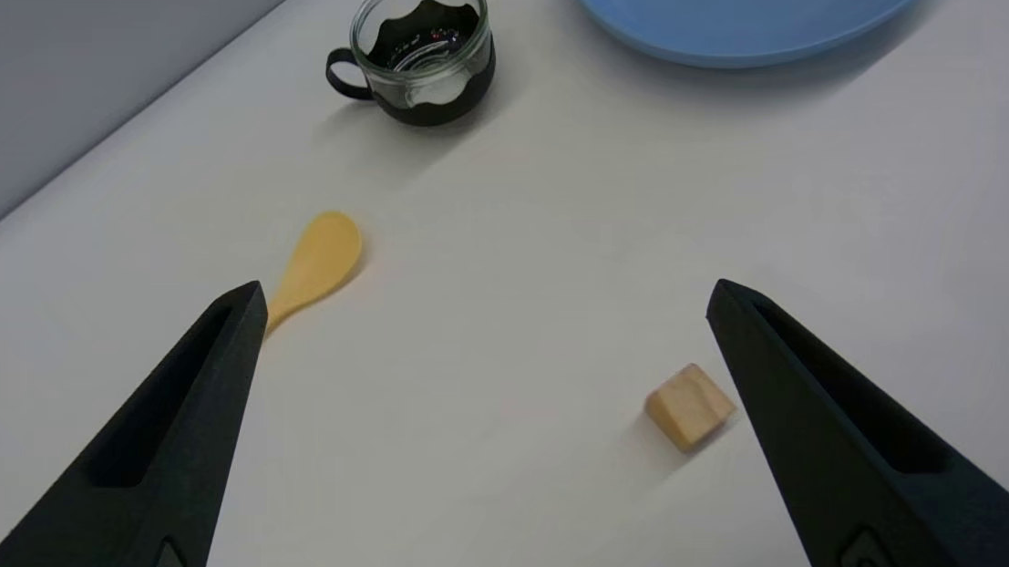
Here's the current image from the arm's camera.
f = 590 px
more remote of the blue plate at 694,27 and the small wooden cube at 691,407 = blue plate
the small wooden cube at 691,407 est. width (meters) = 0.029
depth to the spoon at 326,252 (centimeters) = 32.7
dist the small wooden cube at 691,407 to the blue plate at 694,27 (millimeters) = 218
